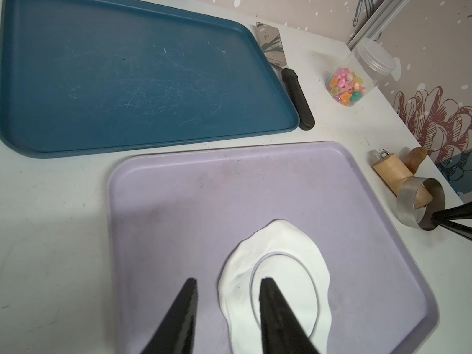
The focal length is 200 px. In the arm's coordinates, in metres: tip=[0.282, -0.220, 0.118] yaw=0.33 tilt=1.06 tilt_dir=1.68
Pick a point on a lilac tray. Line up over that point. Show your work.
Lilac tray: pixel (195, 199)
Going straight down, the gripper lands at: (186, 293)
Error right in the picture ≈ -0.002 m
Error up in the picture ≈ 0.085 m
Picture right, in the arm's axes = (cos(yaw), sin(yaw)) = (cos(0.33), sin(0.33)) = (0.946, 0.324)
Picture up, in the arm's axes = (-sin(yaw), cos(yaw)) = (-0.324, 0.946)
Move = error right × picture right + error up × picture up = -0.002 × (0.946, 0.324) + 0.085 × (-0.324, 0.946) = (-0.029, 0.080) m
Goal = tip + move = (0.282, -0.220) + (-0.029, 0.080) = (0.253, -0.140) m
Distance to move = √((-0.029)² + 0.080²) = 0.085 m
Already lined up (within 0.02 m)? 0.085 ≥ 0.02, so no
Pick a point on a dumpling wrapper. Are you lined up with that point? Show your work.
Dumpling wrapper: pixel (293, 288)
Going straight down, the gripper lands at: (186, 293)
Error right in the picture ≈ 0.113 m
Error up in the picture ≈ 0.006 m
Picture right, in the arm's axes = (cos(yaw), sin(yaw)) = (cos(0.33), sin(0.33)) = (0.946, 0.324)
Picture up, in the arm's axes = (-sin(yaw), cos(yaw)) = (-0.324, 0.946)
Move = error right × picture right + error up × picture up = 0.113 × (0.946, 0.324) + 0.006 × (-0.324, 0.946) = (0.105, 0.042) m
Goal = tip + move = (0.282, -0.220) + (0.105, 0.042) = (0.387, -0.178) m
Distance to move = √(0.105² + 0.042²) = 0.113 m
Lined up (within 0.02 m)? 0.113 ≥ 0.02, so no
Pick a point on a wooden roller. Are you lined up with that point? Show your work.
Wooden roller: pixel (391, 174)
Going straight down, the gripper lands at: (186, 293)
Error right in the picture ≈ 0.333 m
Error up in the picture ≈ 0.172 m
Picture right, in the arm's axes = (cos(yaw), sin(yaw)) = (cos(0.33), sin(0.33)) = (0.946, 0.324)
Picture up, in the arm's axes = (-sin(yaw), cos(yaw)) = (-0.324, 0.946)
Move = error right × picture right + error up × picture up = 0.333 × (0.946, 0.324) + 0.172 × (-0.324, 0.946) = (0.259, 0.271) m
Goal = tip + move = (0.282, -0.220) + (0.259, 0.271) = (0.541, 0.051) m
Distance to move = √(0.259² + 0.271²) = 0.375 m
Lined up (within 0.02 m)? 0.375 ≥ 0.02, so no
